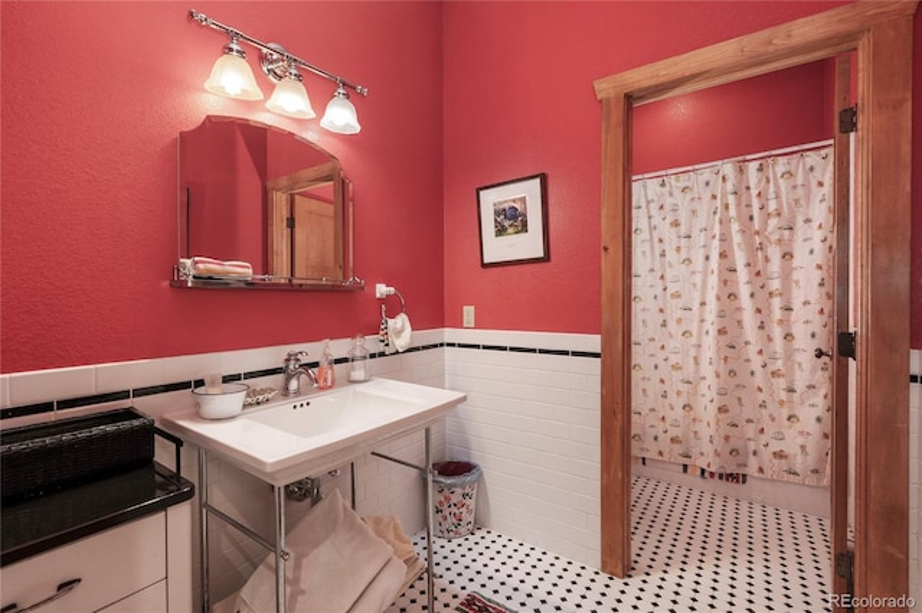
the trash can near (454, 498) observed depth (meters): 2.03
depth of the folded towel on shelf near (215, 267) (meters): 1.38
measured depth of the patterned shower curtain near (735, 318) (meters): 2.40
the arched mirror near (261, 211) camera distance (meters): 1.53
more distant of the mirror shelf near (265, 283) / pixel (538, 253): pixel (538, 253)
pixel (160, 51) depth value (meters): 1.33
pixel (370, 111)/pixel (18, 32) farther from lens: pixel (370, 111)
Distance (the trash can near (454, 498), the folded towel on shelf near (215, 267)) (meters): 1.32
